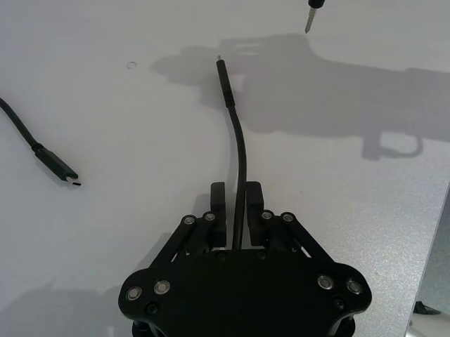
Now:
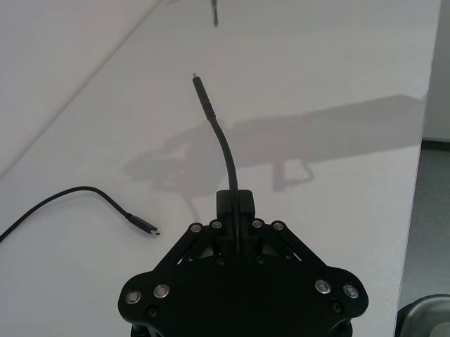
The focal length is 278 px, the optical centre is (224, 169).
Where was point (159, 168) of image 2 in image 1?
[101, 88]
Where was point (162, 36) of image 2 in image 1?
out of view
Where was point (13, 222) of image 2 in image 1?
out of view
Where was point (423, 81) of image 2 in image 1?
out of view
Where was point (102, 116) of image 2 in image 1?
out of view
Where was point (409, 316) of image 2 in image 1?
hidden
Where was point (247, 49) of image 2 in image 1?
out of view
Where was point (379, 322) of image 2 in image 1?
out of view
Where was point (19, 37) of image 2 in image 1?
out of view
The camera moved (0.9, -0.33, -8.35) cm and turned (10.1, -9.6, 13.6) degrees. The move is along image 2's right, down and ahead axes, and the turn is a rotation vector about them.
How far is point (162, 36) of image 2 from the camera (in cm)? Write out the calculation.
Same point in image 1: out of view, so can't triangulate
Depth by eye ≈ 54.3 cm
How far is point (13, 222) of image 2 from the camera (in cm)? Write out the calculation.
Same point in image 1: out of view, so can't triangulate
Depth by eye ≈ 32.4 cm
